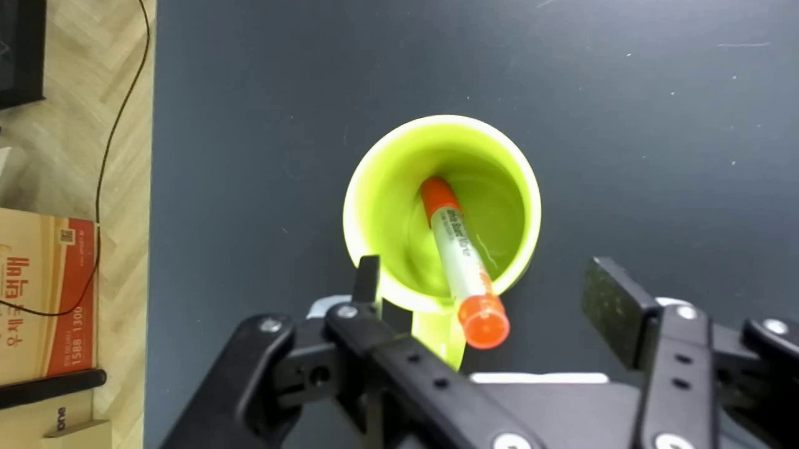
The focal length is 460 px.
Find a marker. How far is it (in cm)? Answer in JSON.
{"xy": [459, 249], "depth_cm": 19.6}
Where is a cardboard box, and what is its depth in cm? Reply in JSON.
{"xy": [44, 299], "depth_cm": 116.4}
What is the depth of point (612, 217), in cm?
26.7
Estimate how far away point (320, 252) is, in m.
0.316
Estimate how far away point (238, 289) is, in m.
0.330
